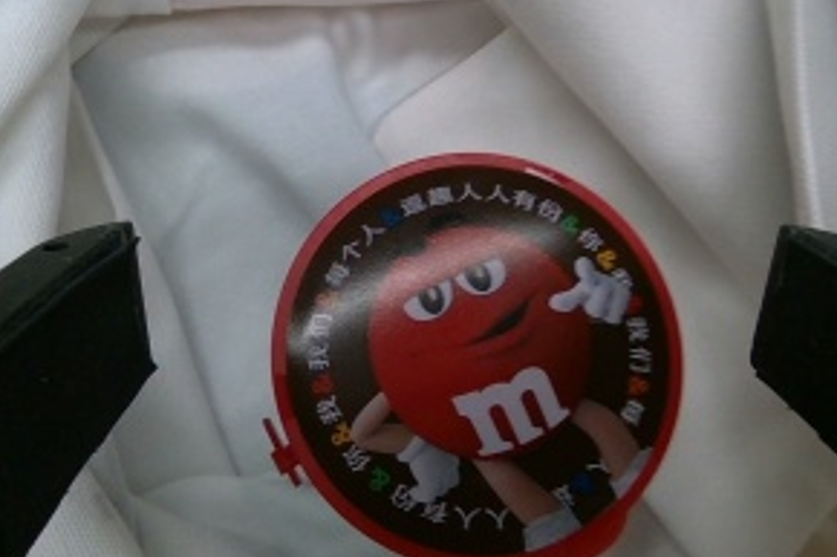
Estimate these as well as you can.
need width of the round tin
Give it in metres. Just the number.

0.063

